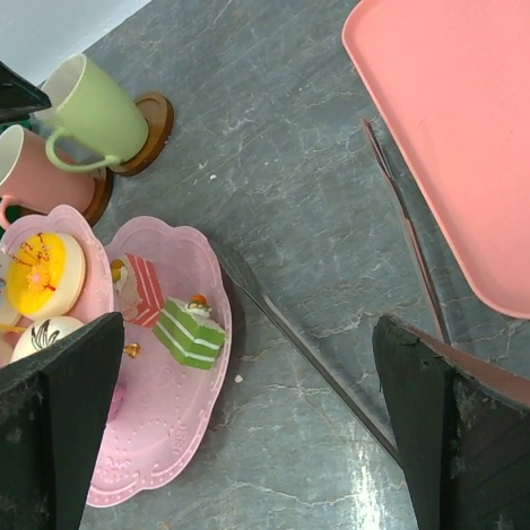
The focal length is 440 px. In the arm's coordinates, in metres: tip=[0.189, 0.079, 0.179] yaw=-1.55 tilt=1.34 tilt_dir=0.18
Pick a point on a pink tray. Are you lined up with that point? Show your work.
Pink tray: at (494, 90)
Going straight down, the gripper lands at: (403, 385)
Error right in the picture: about 0.093 m
Error up in the picture: about 0.188 m
Picture right, in the arm's axes = (cos(yaw), sin(yaw)) = (cos(-1.55), sin(-1.55)) = (0.021, -1.000)
Picture up, in the arm's axes = (-sin(yaw), cos(yaw)) = (1.000, 0.021)
Move = error right * picture right + error up * picture up = 0.093 * (0.021, -1.000) + 0.188 * (1.000, 0.021) = (0.190, -0.089) m
Goal = tip + move = (0.189, 0.079) + (0.190, -0.089) = (0.379, -0.010) m
Length of the move = sqrt(0.190^2 + (-0.089)^2) = 0.210 m
Lined up (within 0.02 m)? 0.210 >= 0.02, so no
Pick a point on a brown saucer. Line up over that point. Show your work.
Brown saucer: at (157, 110)
Going straight down, the gripper lands at: (403, 385)
Error right in the picture: about -0.235 m
Error up in the picture: about 0.341 m
Picture right, in the arm's axes = (cos(yaw), sin(yaw)) = (cos(-1.55), sin(-1.55)) = (0.021, -1.000)
Picture up, in the arm's axes = (-sin(yaw), cos(yaw)) = (1.000, 0.021)
Move = error right * picture right + error up * picture up = -0.235 * (0.021, -1.000) + 0.341 * (1.000, 0.021) = (0.336, 0.242) m
Goal = tip + move = (0.189, 0.079) + (0.336, 0.242) = (0.525, 0.321) m
Length of the move = sqrt(0.336^2 + 0.242^2) = 0.414 m
Lined up before moving (within 0.02 m)? 0.414 >= 0.02, so no
